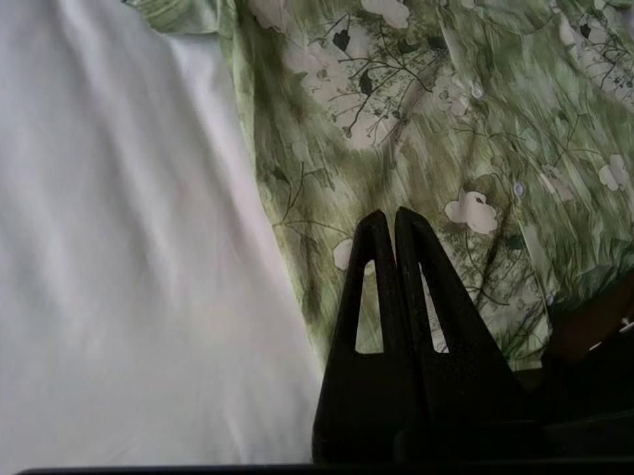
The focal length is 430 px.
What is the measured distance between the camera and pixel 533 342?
1.325ft

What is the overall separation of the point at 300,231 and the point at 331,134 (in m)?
0.10

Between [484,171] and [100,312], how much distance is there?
33.5 centimetres

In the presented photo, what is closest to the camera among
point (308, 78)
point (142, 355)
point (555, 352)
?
point (142, 355)

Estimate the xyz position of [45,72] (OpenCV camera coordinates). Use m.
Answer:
(-0.189, -0.115, 0.318)

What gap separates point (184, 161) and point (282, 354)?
0.523 feet

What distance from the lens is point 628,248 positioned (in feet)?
1.47

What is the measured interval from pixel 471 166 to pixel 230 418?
29.6 cm

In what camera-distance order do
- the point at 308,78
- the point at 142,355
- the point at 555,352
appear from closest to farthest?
the point at 142,355 → the point at 308,78 → the point at 555,352

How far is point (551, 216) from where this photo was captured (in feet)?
1.34

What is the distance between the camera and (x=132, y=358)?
0.29 metres

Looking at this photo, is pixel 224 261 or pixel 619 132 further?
pixel 619 132

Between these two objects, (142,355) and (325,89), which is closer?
(142,355)

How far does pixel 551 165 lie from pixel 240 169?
1.024ft

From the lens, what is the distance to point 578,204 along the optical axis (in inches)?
16.65

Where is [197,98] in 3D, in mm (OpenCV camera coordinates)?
(-93, -109, 348)

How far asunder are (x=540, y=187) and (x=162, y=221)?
0.35 metres

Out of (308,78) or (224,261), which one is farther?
(308,78)

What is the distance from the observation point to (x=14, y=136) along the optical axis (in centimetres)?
29.9

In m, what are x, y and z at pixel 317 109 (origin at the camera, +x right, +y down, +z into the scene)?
(0.001, -0.109, 0.372)

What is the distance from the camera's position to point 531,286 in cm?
39.2

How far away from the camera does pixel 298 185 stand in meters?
0.34

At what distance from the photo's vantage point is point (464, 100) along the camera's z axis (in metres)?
0.42
